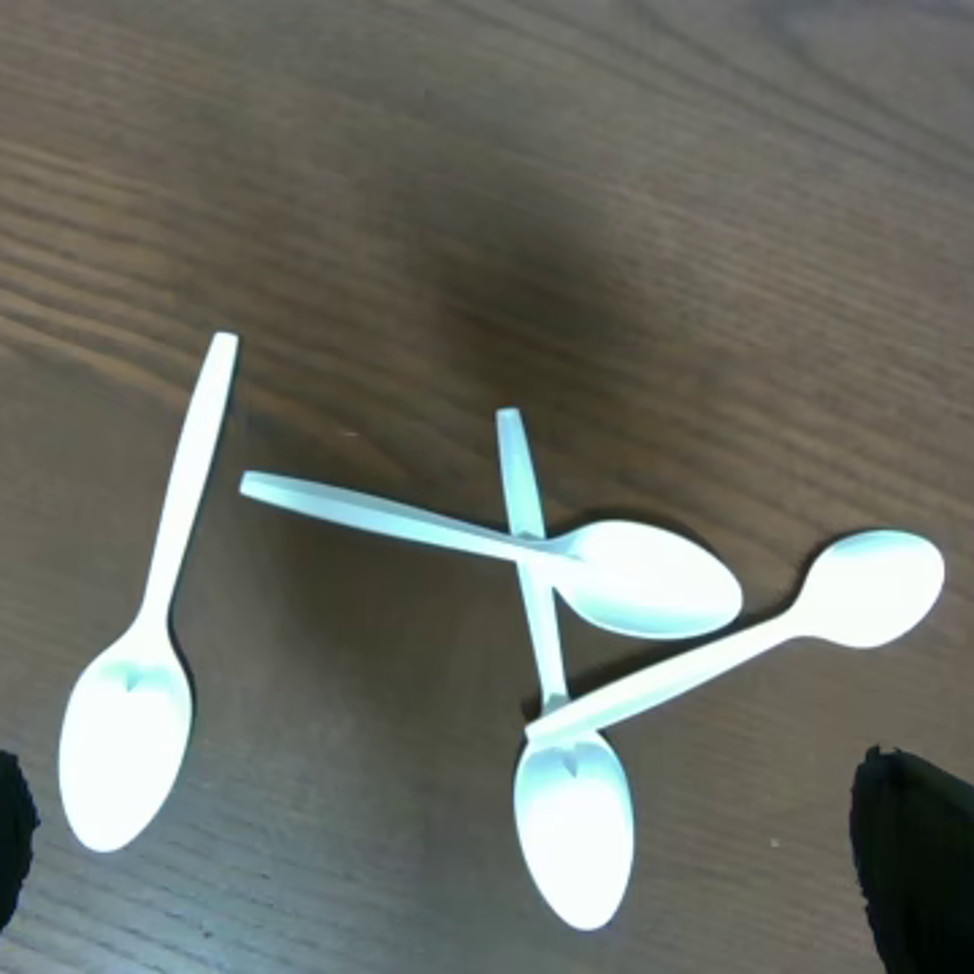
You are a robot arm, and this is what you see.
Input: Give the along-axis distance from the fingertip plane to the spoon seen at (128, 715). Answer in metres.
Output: 0.137
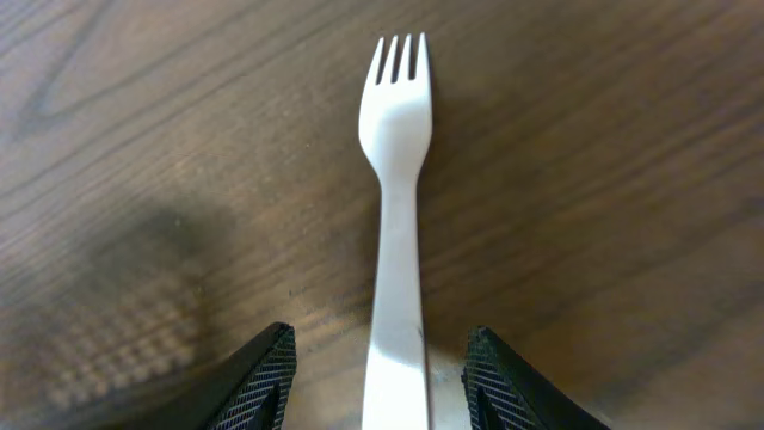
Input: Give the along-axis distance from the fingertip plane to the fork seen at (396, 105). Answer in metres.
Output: 0.068
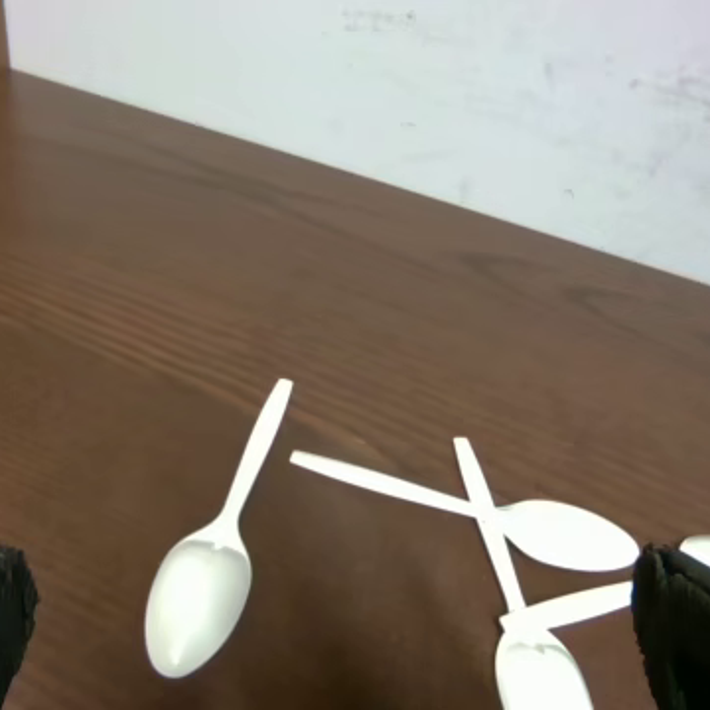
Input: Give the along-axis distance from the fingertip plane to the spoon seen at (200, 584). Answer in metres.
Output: 0.115
